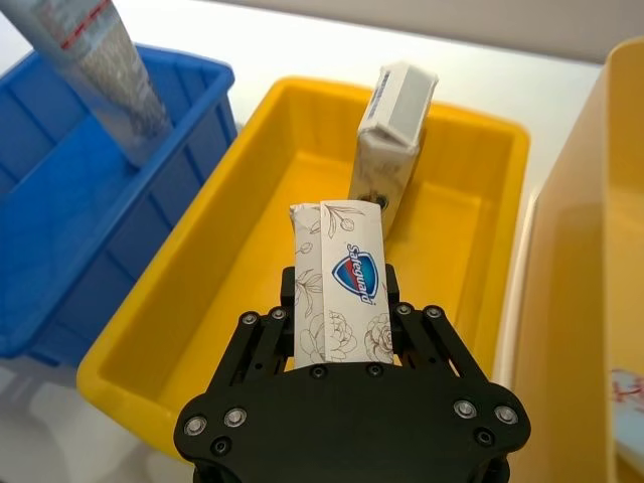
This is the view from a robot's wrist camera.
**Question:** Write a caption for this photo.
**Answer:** A gripper holds a floral-patterned Safeguard box above a yellow bin.

**Question:** Let me check the distance from the whitish carton at pixel x=342, y=286 to the surface at x=393, y=348. Tell me briefly.
**Answer:** Just about 1.3 inches.

**Question:** In this image, is the whitish carton at pixel x=342, y=286 over 4 inches away from the camera?
**Answer:** Yep.

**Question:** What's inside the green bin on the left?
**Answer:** The left bin is blue; it holds a clear, printed package.

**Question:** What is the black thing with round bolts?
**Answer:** A robotic gripper

